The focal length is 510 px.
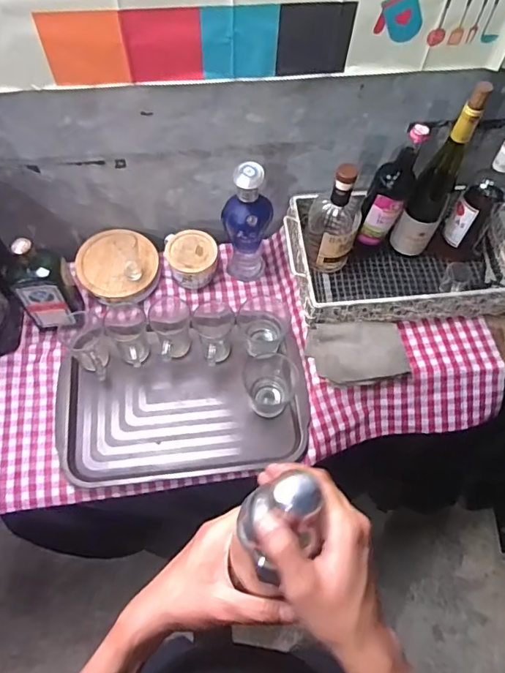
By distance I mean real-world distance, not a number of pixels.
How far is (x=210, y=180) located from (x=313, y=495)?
69.1 cm

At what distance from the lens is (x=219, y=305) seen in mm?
981

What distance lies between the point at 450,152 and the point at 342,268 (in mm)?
280

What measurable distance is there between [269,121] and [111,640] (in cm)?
74.1

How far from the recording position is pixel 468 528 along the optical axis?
1424mm

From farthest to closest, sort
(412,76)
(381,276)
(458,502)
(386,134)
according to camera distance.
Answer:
(458,502) → (381,276) → (386,134) → (412,76)

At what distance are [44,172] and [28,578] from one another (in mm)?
1076

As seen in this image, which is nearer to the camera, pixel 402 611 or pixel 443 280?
pixel 443 280

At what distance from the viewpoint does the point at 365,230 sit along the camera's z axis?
0.926m

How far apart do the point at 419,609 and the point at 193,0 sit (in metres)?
1.457

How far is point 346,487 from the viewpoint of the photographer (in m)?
1.453

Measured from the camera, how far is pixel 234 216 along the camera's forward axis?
33.74 inches

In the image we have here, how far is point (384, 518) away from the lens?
4.750 feet

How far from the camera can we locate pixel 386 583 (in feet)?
4.551

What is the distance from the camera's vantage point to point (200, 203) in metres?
0.972

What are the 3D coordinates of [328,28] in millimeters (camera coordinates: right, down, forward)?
(106, -427, 699)

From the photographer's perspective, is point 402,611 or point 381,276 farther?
point 402,611

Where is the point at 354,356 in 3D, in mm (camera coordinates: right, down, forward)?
(178, 35, 882)

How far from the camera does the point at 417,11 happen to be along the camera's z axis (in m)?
0.692

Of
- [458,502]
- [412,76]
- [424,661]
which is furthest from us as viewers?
[458,502]

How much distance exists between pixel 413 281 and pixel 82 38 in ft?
2.237

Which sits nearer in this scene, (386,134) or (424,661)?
(386,134)

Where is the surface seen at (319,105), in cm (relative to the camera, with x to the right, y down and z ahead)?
(10.7, -37.0, 81.2)
